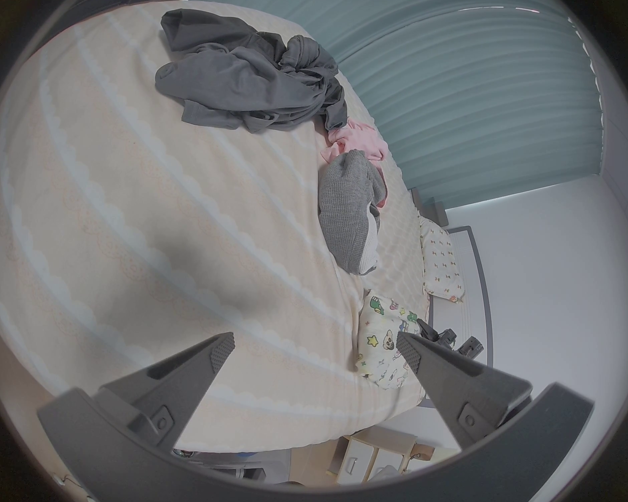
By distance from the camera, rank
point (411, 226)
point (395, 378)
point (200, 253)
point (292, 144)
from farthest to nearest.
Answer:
1. point (411, 226)
2. point (395, 378)
3. point (292, 144)
4. point (200, 253)

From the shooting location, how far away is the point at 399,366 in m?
0.349

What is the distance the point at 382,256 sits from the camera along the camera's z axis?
18.78 inches

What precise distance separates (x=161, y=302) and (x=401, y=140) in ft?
5.486

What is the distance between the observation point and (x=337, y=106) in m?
0.290

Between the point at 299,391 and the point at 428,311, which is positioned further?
the point at 428,311

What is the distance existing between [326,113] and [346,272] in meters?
0.325

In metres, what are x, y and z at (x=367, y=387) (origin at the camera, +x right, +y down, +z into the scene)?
(0.122, 0.310, 0.321)

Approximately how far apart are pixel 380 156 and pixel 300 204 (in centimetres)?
29.1

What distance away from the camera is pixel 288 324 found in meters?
0.211

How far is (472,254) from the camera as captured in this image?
112.3 centimetres

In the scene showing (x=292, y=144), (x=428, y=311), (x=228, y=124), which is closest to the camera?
(x=228, y=124)

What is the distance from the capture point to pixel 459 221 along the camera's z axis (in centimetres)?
136.4

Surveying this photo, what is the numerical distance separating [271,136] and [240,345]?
0.297m

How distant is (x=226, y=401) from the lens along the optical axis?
0.131 meters

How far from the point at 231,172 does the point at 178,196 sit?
2.83 inches

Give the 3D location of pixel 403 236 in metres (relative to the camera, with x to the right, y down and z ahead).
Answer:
(0.414, -0.068, 0.744)

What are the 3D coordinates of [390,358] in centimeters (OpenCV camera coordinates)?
(16.5, 23.2, 31.7)

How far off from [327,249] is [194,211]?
7.91 inches

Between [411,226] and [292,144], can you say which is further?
[411,226]

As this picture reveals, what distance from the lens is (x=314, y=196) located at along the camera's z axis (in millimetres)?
285

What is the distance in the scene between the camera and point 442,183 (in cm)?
136.6

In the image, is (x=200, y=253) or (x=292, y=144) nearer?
(x=200, y=253)
